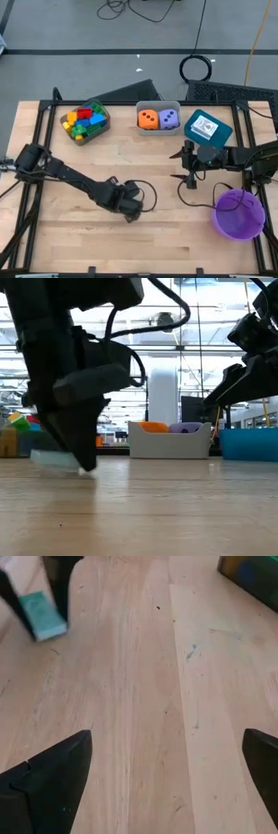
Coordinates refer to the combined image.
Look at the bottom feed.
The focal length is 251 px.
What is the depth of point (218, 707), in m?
0.246
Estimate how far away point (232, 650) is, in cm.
30.4
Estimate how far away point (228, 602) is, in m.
0.372
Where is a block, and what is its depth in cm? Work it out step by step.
Position in the image: (42, 616)
Opposite edges: (29, 620), (56, 608)
Size in the image = √((56 - 29)² + (620 - 608)²) = 30 px
Actual size ≈ 2.9 cm
Distance from the camera = focal length · actual size / size in the image = 251 · 2.9 / 30 = 24.3 cm
